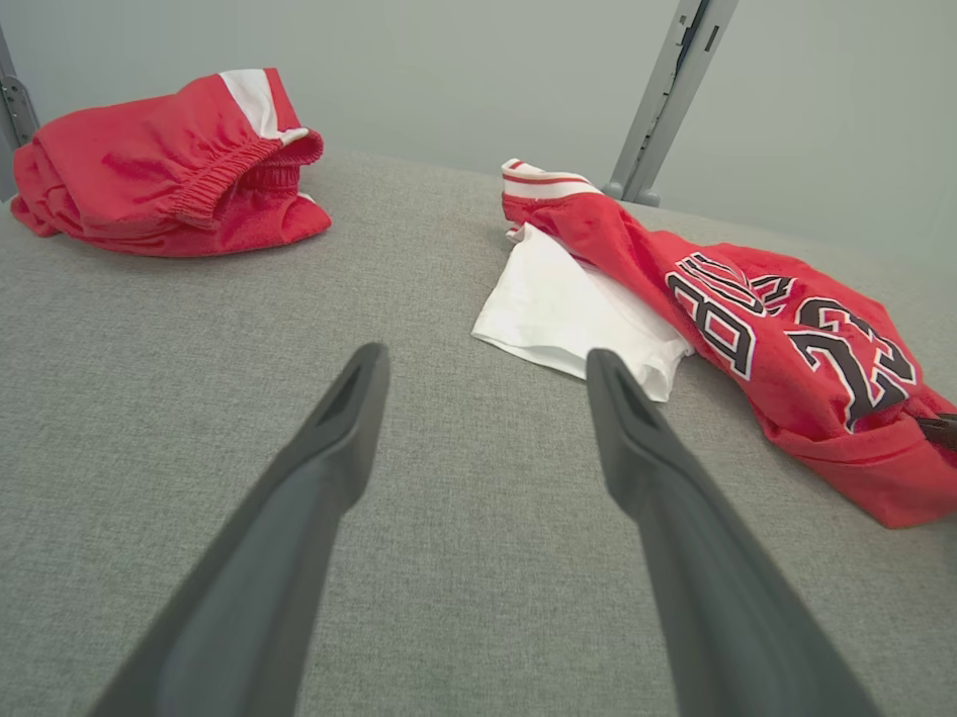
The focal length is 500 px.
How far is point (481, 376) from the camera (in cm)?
27.5
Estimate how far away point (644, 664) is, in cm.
19.8
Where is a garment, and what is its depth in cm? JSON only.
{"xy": [160, 177], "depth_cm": 27.0}
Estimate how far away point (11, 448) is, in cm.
20.3
